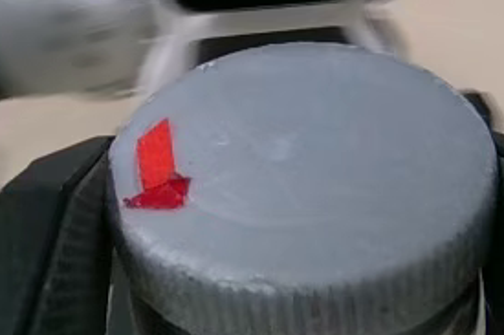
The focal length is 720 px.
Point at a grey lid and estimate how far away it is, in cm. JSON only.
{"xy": [330, 227], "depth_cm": 7.6}
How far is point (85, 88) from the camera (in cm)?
26.2
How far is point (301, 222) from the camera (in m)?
0.077
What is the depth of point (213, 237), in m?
0.077
